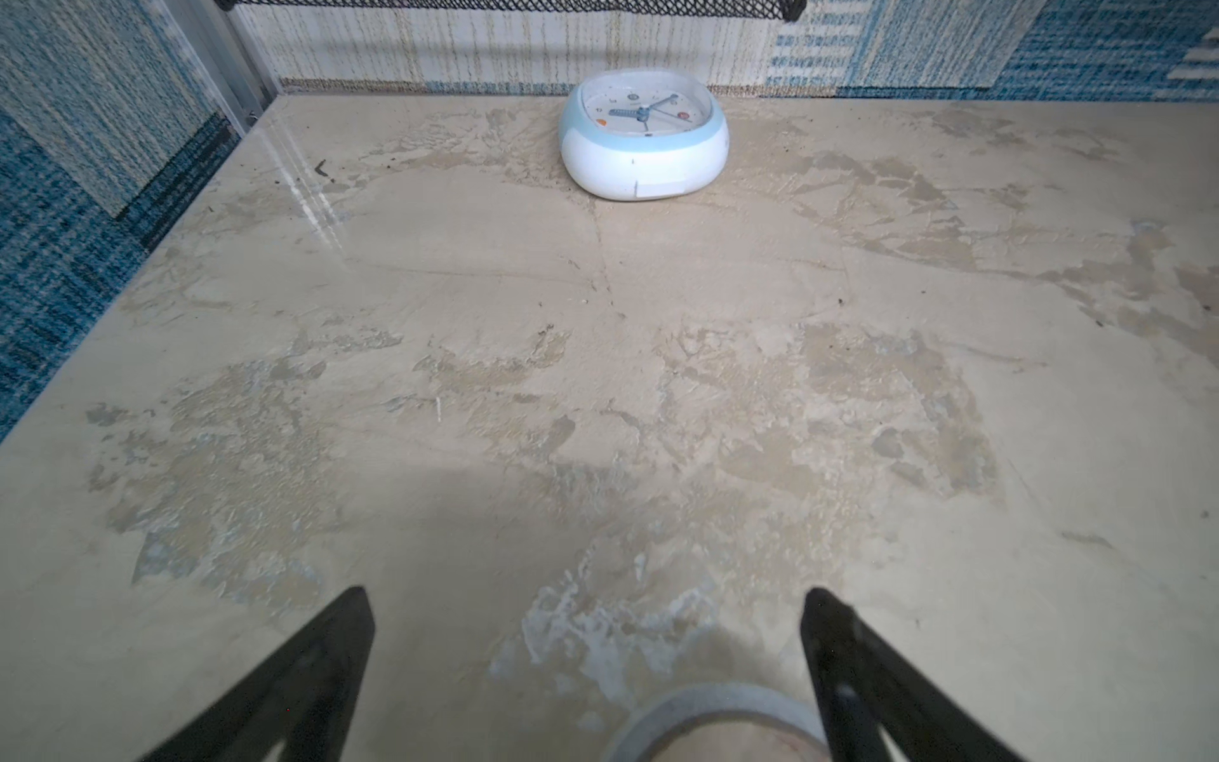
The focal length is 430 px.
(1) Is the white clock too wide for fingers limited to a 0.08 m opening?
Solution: yes
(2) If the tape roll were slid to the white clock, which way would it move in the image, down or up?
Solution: up
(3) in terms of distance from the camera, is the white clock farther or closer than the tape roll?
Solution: farther
